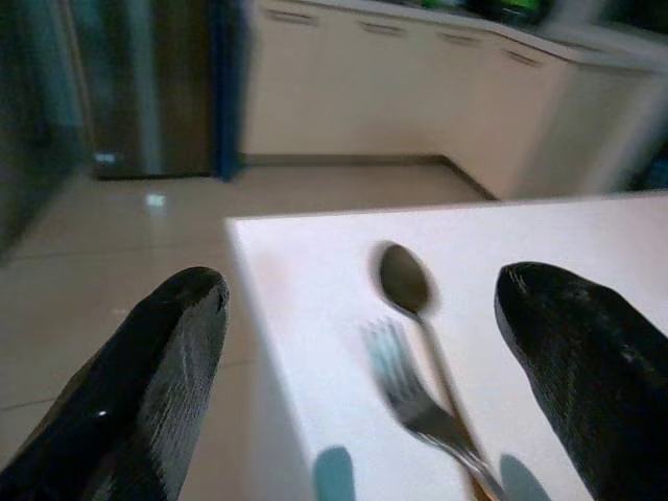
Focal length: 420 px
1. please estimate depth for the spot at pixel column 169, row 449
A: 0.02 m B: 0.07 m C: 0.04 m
B
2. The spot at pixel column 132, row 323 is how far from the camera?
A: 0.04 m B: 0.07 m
B
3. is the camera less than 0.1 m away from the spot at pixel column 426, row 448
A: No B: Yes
A
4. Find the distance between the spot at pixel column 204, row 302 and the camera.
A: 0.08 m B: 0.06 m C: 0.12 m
A
